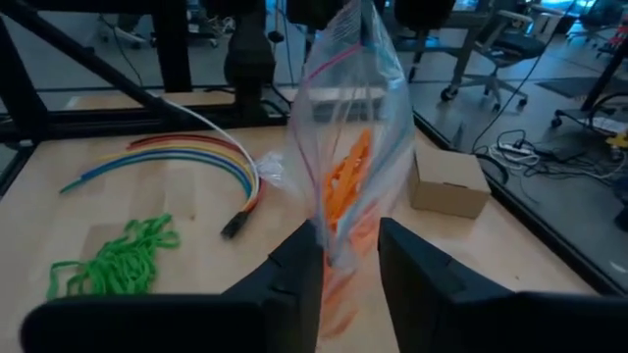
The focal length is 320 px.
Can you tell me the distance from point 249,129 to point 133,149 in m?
0.21

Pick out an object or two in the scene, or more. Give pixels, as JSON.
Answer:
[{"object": "bag", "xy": [345, 168]}]

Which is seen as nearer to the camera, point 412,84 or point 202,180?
point 202,180

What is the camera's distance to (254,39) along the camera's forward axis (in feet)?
1.82

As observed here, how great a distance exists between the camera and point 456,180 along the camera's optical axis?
47.2 centimetres

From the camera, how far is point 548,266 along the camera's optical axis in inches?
16.76

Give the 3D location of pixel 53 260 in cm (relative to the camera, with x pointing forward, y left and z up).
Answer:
(35.8, 30.0, -9.4)

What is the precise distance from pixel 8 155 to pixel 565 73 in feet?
14.73

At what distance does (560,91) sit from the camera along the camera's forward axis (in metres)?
3.19

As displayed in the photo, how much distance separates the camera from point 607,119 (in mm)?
2560

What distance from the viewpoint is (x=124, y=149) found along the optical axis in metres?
0.54

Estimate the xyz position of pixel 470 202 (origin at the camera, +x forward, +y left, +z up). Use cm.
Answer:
(47.1, -22.8, -3.6)

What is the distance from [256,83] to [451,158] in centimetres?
37.5

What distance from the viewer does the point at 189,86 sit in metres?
0.91

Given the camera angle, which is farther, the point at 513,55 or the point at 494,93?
the point at 494,93

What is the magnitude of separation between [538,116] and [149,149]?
3218mm

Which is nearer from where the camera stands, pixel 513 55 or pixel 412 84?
pixel 513 55

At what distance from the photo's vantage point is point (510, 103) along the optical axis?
293.6 cm
